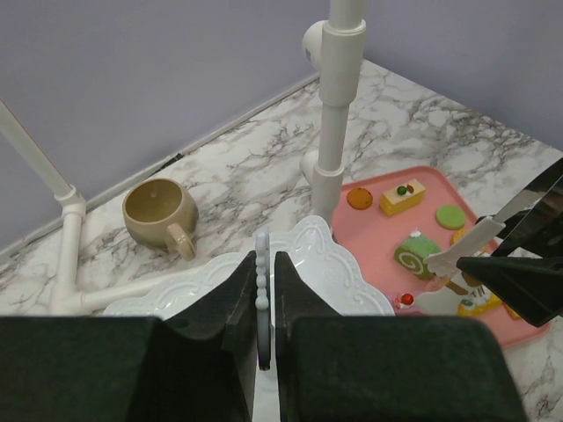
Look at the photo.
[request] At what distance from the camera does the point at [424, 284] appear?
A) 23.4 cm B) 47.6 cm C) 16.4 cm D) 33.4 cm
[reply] B
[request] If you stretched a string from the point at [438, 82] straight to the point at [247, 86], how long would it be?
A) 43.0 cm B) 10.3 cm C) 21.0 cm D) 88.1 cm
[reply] A
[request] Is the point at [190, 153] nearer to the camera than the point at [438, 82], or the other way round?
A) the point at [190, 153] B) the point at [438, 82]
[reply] A
